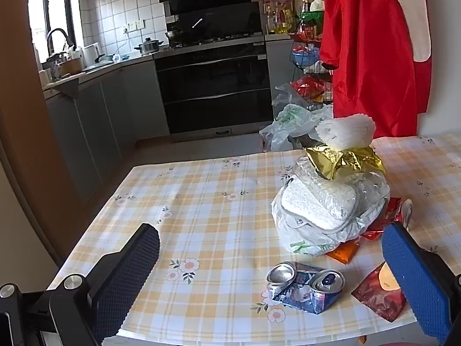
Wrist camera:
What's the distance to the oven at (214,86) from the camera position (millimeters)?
About 2167 mm.
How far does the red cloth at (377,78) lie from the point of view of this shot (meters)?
About 0.751 m.
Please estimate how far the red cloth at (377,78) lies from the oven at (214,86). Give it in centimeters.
About 163.0 cm.
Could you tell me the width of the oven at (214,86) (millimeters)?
About 905 mm.
